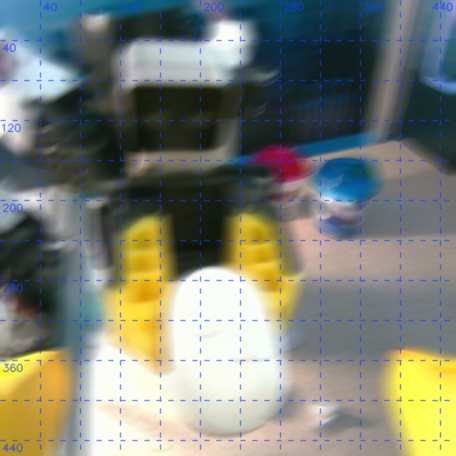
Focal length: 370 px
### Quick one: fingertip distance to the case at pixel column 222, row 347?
0.036 m

